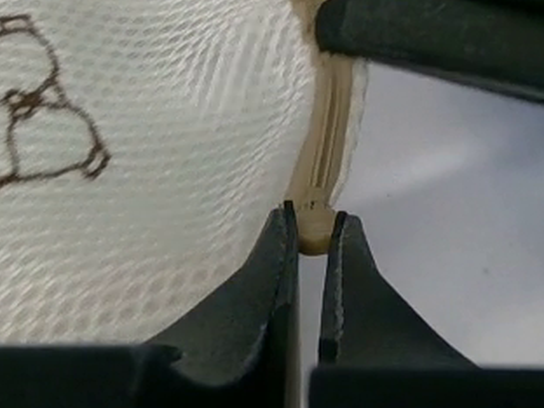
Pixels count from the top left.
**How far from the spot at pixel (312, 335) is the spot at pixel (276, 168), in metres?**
approximately 0.095 m

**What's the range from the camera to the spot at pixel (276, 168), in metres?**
approximately 0.176 m

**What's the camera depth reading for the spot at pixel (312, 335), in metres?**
approximately 0.084 m

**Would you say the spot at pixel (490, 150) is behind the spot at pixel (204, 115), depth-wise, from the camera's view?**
yes

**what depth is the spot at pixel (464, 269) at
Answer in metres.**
approximately 0.364 m

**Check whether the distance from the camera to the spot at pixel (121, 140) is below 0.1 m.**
no

